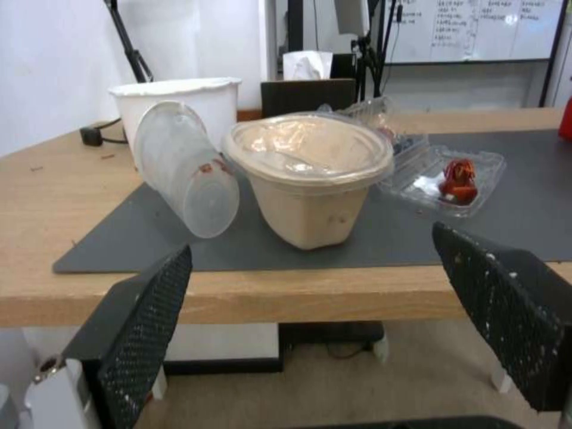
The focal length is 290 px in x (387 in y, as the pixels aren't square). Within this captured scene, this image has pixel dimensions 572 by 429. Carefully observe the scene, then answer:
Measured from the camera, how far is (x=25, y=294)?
0.25 metres

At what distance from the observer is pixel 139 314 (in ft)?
0.26

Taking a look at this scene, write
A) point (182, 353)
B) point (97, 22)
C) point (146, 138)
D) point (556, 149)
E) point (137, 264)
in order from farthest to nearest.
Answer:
point (182, 353) > point (97, 22) > point (556, 149) > point (146, 138) > point (137, 264)

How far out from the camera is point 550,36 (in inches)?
91.69

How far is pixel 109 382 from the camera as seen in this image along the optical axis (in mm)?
65

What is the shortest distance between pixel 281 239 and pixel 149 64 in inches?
27.91

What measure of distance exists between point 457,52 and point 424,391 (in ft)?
7.22

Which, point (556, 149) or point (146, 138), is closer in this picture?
point (146, 138)

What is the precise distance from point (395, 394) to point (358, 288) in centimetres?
100.2

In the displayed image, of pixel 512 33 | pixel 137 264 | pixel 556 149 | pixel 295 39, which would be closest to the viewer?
pixel 137 264

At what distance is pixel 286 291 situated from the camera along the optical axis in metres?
0.25

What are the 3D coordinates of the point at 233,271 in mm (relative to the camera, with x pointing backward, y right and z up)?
(-266, -48, -38)

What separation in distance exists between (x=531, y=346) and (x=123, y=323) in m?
0.10

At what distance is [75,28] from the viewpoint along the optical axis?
75.7 cm

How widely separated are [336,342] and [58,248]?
1.10m

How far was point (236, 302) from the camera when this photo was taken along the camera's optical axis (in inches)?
9.76

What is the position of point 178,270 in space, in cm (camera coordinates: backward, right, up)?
(-10.2, -3.8, -1.4)

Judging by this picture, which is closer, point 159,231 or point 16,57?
point 159,231

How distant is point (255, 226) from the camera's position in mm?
324

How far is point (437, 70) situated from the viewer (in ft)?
8.29

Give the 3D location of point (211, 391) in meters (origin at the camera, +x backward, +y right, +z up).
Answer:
(-1.107, -0.284, -0.503)

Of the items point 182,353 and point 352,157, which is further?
point 182,353

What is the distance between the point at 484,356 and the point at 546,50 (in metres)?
2.30
